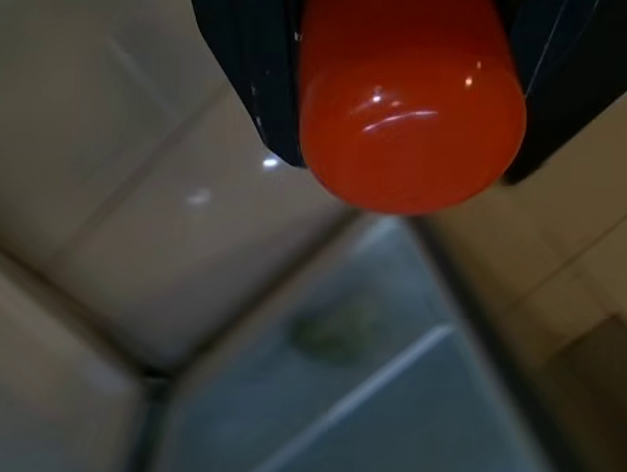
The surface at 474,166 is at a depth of 6.5cm.
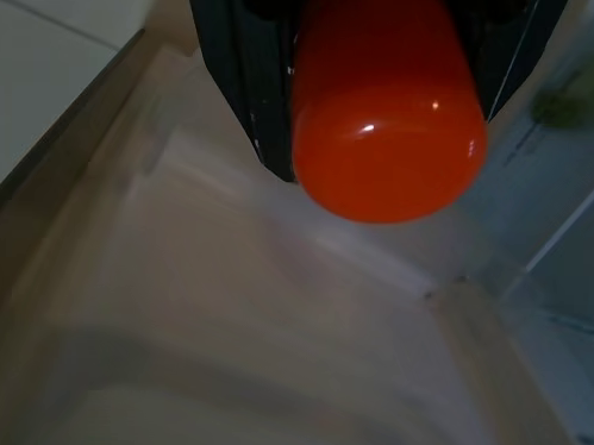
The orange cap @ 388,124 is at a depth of 6.0cm.
